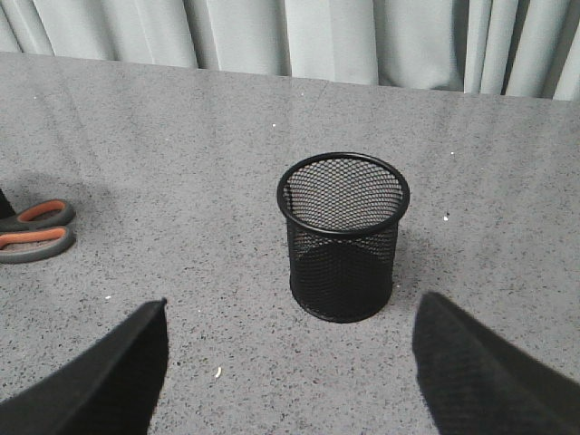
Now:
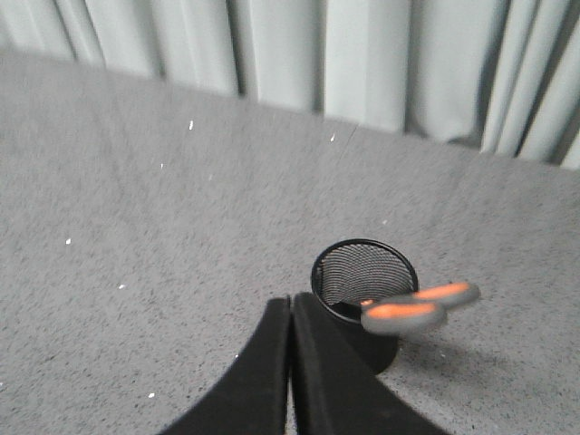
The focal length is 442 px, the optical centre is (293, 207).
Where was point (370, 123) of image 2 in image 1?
[342, 79]
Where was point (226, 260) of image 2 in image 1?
[185, 215]
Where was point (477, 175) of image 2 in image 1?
[463, 113]
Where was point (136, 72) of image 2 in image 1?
[87, 59]
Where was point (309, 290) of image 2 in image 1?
[285, 235]
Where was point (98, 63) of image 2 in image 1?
[46, 55]
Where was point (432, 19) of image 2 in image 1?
out of view
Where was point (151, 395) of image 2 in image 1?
hidden
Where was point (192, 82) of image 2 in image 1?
[147, 60]
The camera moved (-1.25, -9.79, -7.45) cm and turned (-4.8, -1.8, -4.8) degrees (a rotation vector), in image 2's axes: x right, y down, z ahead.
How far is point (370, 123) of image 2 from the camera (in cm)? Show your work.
Match in image 1: (342, 79)
Lens distortion: small
Without the rotation = (342, 79) rotated by (4.8, 1.8, 4.8) degrees = (370, 42)
Disparity in y = 42 − 123 = -81 px
Pixels from centre = 42 − 207 = -165 px
Depth = (focal length × move down − pixels from centre × move ahead) / disparity = (442 × (-9.79) − (-165) × (-7.45)) / (-81) = (-4327.18 − 1229.25) / (-81) = -5556.43 / (-81) = 68.6 cm
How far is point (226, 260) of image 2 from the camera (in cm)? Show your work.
Match in image 1: (185, 215)
Lens distortion: small
Without the rotation = (185, 215) rotated by (4.8, 1.8, 4.8) degrees = (201, 170)
Disparity in y = 170 − 260 = -90 px
Pixels from centre = 170 − 207 = -37 px
Depth = (focal length × move down − pixels from centre × move ahead) / disparity = (442 × (-9.79) − (-37) × (-7.45)) / (-90) = (-4327.18 − 275.65) / (-90) = -4602.83 / (-90) = 51.1 cm
